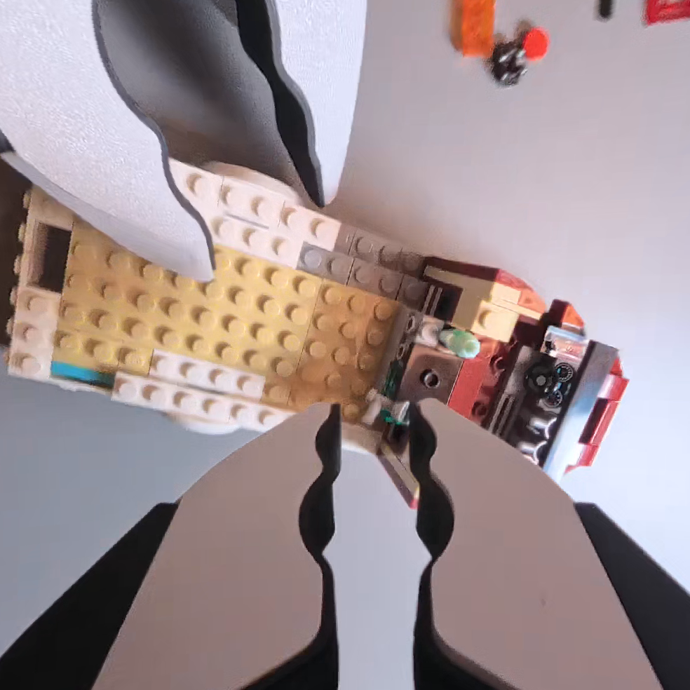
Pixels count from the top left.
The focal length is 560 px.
### Which of the two, the point at column 252, row 605 or the point at column 590, row 268, is further from the camera?
1) the point at column 590, row 268 2) the point at column 252, row 605
1

### I want to know how far the point at column 371, row 264 is from the point at column 495, row 455.
1) 0.332 m 2) 0.091 m 3) 0.140 m 4) 0.215 m
2

### What's the distance from my viewpoint to the point at column 329, row 648?
1) 0.037 m 2) 0.067 m 3) 0.021 m
2

### Between the point at column 495, row 455 and the point at column 371, row 264, how much farther out is the latter?
1) 0.163 m 2) 0.077 m
2

